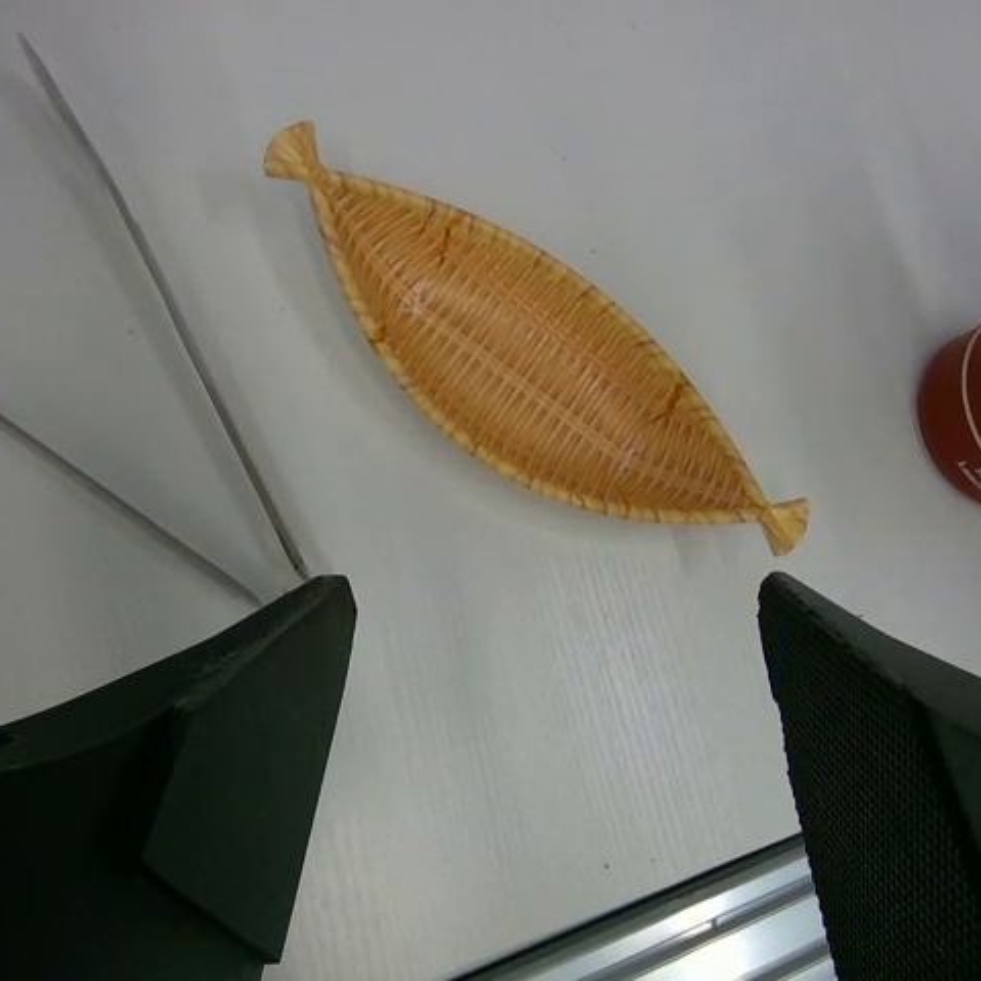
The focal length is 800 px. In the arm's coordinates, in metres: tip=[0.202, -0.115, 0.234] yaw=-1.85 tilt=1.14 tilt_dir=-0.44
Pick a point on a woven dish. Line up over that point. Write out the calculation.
Woven dish: at (514, 352)
Where the gripper would land: (394, 652)
Offset right in the image ≈ 0.051 m
Offset up in the image ≈ 0.146 m
Image right, in the arm's axes = (cos(yaw), sin(yaw)) = (cos(-1.85), sin(-1.85)) = (-0.276, -0.961)
Image up, in the arm's axes = (-sin(yaw), cos(yaw)) = (0.961, -0.276)
Move = offset right * image right + offset up * image up = 0.051 * (-0.276, -0.961) + 0.146 * (0.961, -0.276) = (0.126, -0.089) m
New position = tip + move = (0.202, -0.115) + (0.126, -0.089) = (0.328, -0.204) m
Distance to move = sqrt(0.126^2 + (-0.089)^2) = 0.154 m
Lined up before the move (within 0.02 m)? 0.154 >= 0.02, so no
